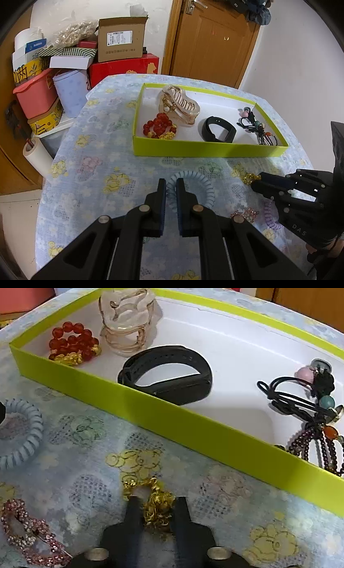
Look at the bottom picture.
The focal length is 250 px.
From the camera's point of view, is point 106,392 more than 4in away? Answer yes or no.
yes

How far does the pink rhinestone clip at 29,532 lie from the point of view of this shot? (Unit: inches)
around 4.2in

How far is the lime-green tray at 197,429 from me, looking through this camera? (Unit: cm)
around 13.4cm

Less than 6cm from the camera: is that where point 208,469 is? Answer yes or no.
no

